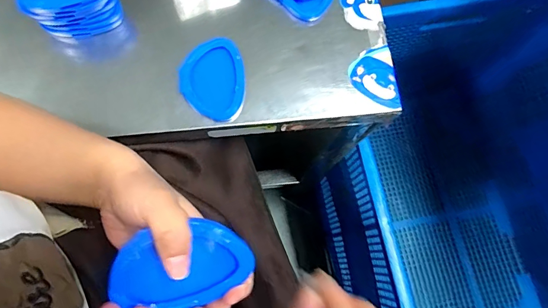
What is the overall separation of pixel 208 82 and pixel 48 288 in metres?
0.273

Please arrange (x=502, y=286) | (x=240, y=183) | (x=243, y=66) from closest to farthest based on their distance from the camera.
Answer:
(x=243, y=66) → (x=240, y=183) → (x=502, y=286)

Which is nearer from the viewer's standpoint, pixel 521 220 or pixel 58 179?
pixel 58 179

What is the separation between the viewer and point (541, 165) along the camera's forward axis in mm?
1053

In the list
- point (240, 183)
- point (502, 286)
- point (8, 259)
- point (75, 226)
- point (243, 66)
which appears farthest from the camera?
point (502, 286)

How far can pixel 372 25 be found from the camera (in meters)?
0.467

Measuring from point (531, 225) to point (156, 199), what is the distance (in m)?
1.130

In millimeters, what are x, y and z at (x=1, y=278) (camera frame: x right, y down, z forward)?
(-145, 66, 193)

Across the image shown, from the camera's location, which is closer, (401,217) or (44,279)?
(44,279)

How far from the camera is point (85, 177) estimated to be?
0.280m

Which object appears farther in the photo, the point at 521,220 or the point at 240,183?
the point at 521,220

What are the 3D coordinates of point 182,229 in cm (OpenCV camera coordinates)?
(-5.6, 4.5, 22.6)

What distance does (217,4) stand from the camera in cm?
50.9

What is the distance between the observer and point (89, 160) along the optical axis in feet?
0.922

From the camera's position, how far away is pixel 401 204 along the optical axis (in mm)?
1122

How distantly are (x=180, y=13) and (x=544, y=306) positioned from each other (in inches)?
43.40

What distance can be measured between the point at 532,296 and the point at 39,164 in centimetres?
118.1

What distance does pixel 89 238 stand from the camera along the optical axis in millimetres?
342

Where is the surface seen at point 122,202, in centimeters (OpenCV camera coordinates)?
(-10.1, 3.2, 24.6)

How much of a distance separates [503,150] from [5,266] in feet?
3.933

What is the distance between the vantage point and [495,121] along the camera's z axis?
43.61 inches

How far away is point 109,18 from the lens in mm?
429

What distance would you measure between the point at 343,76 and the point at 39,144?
0.319 m
